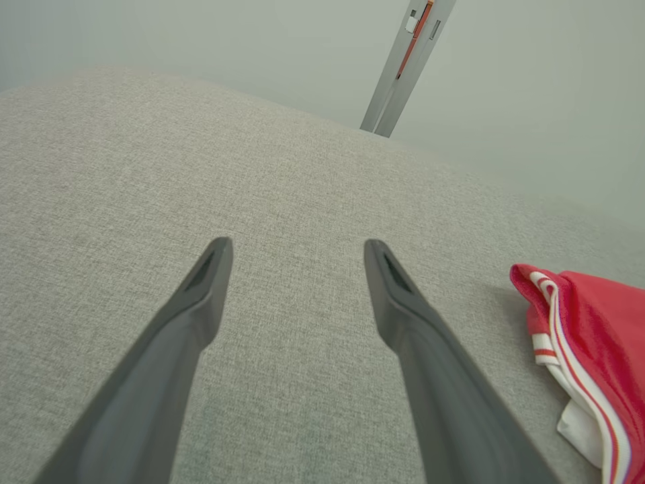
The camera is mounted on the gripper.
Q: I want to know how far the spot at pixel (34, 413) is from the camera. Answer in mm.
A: Depth: 126 millimetres.
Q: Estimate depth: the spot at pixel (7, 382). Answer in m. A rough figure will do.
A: That's 0.13 metres.
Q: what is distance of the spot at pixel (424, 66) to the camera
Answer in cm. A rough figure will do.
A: It's about 69 centimetres away.
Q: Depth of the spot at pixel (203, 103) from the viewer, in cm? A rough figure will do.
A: Depth: 36 centimetres.
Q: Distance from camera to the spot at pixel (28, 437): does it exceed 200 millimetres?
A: no
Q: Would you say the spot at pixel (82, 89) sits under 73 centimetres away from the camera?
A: yes
